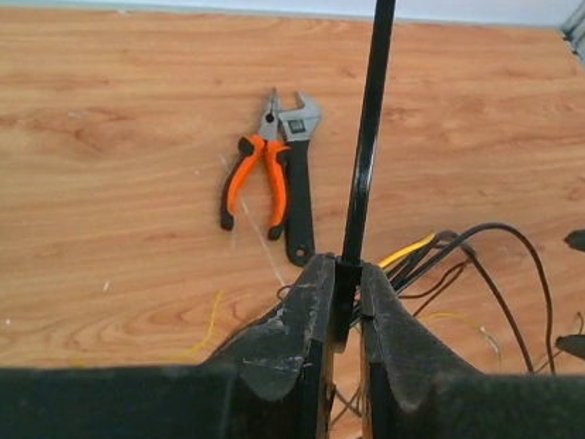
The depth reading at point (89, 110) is 49.2 cm.
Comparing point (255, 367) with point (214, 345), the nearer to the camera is point (255, 367).
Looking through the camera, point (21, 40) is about 51.1 cm away.
